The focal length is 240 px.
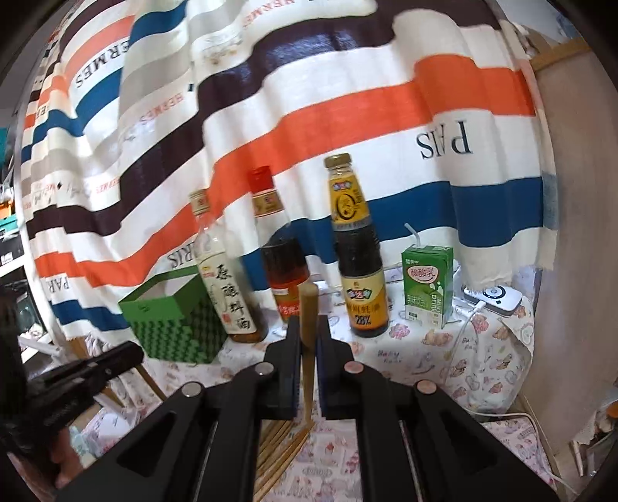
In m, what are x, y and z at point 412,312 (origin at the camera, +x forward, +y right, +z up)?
(0.316, 0.154, -0.075)

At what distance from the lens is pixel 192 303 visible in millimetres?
328

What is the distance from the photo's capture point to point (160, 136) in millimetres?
295

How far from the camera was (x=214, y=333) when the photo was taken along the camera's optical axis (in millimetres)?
364

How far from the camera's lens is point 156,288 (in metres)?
0.433

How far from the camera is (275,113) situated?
10.50 inches

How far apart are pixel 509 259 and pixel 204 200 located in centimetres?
39.8

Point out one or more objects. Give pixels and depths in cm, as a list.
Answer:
- white power bank (494,297): 26.7 cm
- green drink carton (427,286): 28.2 cm

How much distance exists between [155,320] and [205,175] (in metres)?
0.260

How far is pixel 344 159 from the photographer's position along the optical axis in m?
0.250

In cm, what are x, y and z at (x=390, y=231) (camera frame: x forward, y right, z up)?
(31.3, 11.5, 4.1)

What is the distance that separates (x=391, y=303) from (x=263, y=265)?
0.215m

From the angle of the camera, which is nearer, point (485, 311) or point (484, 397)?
point (485, 311)

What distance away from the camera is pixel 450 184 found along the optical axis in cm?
21.2

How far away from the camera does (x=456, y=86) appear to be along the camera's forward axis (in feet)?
0.483

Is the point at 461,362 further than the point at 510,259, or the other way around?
the point at 461,362

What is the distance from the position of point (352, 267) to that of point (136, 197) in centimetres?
36.2

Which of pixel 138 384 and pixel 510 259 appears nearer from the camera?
pixel 510 259
